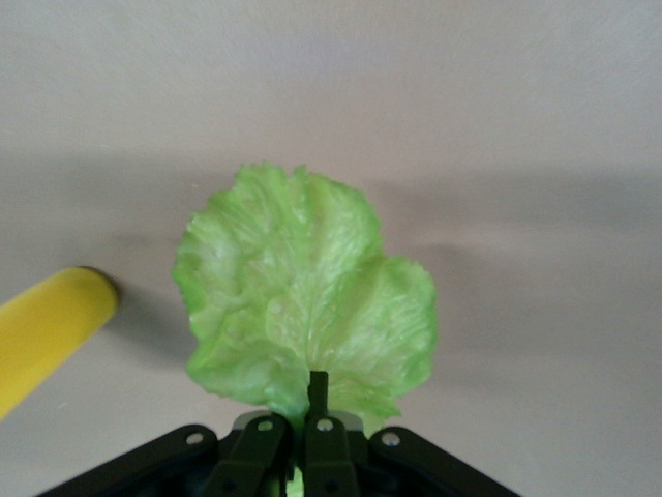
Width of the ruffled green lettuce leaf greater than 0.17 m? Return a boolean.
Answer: False
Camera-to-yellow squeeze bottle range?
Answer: That's 0.23 m.
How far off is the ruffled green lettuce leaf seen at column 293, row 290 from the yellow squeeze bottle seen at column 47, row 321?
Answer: Estimated: 0.18 m.
